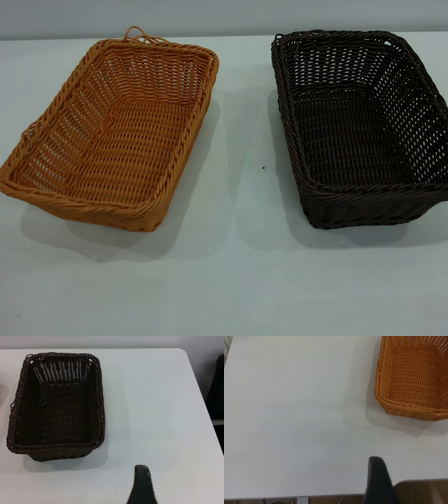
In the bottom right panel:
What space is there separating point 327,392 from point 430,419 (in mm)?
259

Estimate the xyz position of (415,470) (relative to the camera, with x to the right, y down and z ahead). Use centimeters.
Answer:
(16.9, 10.4, 47.3)

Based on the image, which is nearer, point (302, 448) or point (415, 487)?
point (302, 448)

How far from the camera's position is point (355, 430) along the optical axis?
20.30 inches

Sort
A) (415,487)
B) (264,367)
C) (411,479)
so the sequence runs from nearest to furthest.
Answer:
(411,479)
(264,367)
(415,487)

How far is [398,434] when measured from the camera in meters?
0.51

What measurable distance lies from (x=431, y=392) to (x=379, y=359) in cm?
16.4

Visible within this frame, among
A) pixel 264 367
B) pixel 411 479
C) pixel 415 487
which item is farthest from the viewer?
pixel 415 487

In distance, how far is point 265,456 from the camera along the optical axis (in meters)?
0.49

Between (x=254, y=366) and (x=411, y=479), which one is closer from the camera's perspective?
(x=411, y=479)

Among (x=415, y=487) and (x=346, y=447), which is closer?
(x=346, y=447)

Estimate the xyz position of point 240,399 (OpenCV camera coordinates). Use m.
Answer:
(-0.250, -0.060, 0.555)

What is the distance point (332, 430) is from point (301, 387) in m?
0.15

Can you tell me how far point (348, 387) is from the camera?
57.2cm

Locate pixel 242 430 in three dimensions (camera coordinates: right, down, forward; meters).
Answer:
(-0.228, 0.019, 0.516)

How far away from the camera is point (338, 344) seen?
64.0cm

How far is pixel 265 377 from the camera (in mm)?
585

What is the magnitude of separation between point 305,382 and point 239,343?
9.80 inches

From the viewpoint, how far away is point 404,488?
3.955 feet

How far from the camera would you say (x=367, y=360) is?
0.61 meters

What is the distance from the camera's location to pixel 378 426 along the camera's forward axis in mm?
521

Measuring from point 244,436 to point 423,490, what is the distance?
103.5 centimetres

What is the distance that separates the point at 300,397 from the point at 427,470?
0.35 meters
